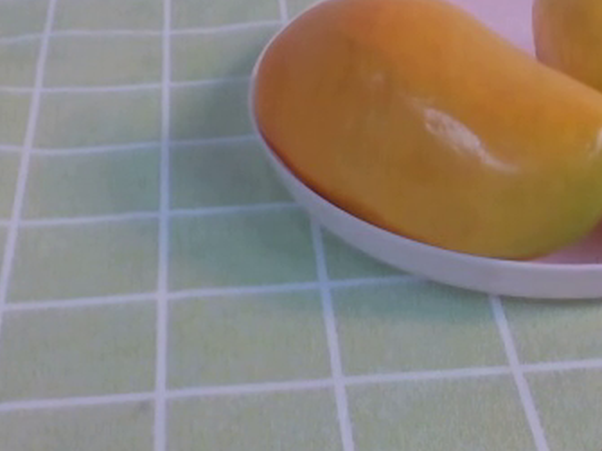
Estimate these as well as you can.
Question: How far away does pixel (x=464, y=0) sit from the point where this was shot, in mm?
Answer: 432 mm.

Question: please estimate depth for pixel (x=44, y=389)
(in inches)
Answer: 11.5 in.

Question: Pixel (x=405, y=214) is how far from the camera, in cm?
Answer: 30.2 cm.

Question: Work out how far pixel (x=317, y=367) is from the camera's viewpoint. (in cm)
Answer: 29.5 cm.

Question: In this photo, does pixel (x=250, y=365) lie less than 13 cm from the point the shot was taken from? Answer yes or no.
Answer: No.

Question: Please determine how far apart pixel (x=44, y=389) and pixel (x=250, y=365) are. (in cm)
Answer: 5.7 cm.

